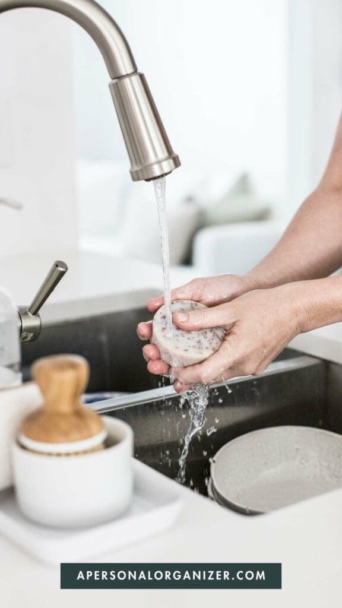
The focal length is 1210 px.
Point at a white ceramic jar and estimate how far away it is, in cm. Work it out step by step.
Location: (76, 481)
Edge pixels: (16, 499), (132, 465)
Size in the image = √((132 − 16)² + (499 − 465)²) = 121 px
Real size ≈ 9.6 cm
Distance from the camera = focal length × real size ÷ size in the image = 1210 × 9.6 ÷ 121 = 96.0 cm
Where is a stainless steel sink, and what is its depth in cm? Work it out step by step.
Location: (166, 410)
Edge pixels: (22, 357), (341, 423)
Size in the image = √((341 − 22)² + (423 − 357)²) = 326 px
Real size ≈ 40.3 cm
Distance from the camera = focal length × real size ÷ size in the image = 1210 × 40.3 ÷ 326 = 149.6 cm
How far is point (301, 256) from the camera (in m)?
1.634
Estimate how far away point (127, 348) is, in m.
1.815
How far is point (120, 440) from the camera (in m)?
0.980
